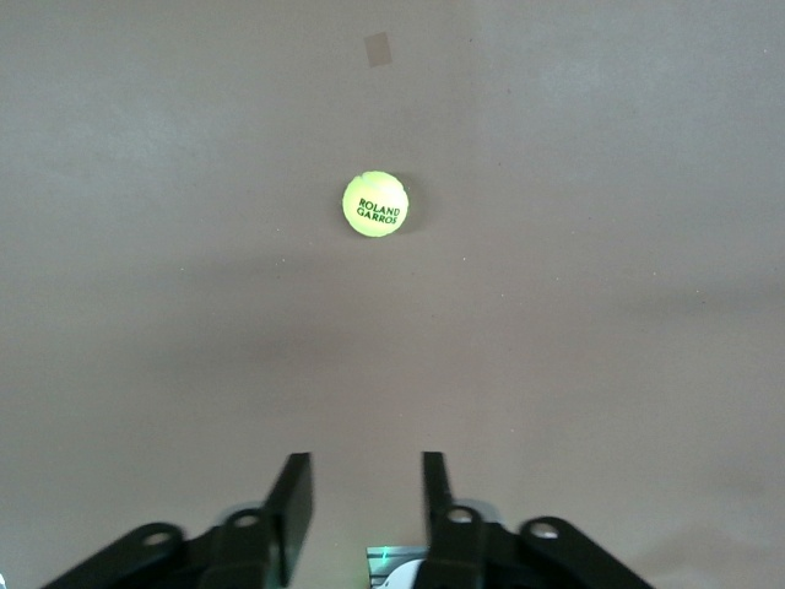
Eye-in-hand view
[request] 0.16 m of clearance, enough for the ball?
[reply] yes
[request] Quick one: depth of the ball? Roughly is fine.
[reply] Maybe 0.47 m.
